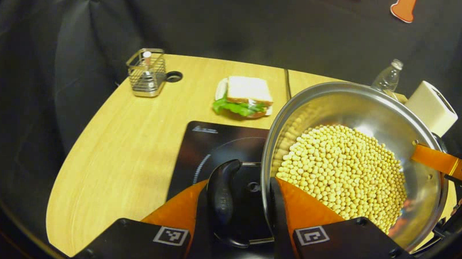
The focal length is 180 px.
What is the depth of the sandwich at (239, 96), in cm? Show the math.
True span ≈ 14.1 cm
Opposite edges: (215, 94), (272, 99)
Apparent span = √((272 - 215)² + (99 - 94)²) = 57 px
Distance = focal length · true span / apparent span = 180 · 14.1 / 57 = 44.5 cm
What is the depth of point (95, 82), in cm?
54.1
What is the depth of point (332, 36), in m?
0.539
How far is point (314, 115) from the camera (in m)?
0.229
